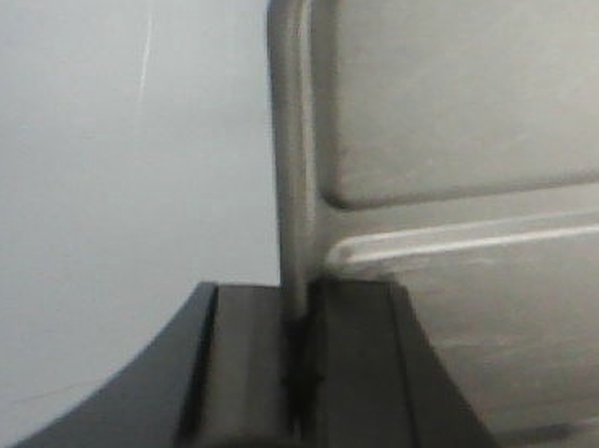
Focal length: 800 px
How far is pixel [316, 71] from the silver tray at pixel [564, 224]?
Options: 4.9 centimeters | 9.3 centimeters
4.9 centimeters
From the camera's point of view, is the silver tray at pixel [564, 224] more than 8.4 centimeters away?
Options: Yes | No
Yes
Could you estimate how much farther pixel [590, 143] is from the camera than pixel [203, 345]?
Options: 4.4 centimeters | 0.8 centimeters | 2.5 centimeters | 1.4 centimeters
2.5 centimeters
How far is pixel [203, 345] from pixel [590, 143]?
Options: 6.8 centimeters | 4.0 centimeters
6.8 centimeters
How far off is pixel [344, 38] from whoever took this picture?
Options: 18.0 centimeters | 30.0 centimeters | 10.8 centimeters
10.8 centimeters
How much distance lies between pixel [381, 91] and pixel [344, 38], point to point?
1.0 centimeters
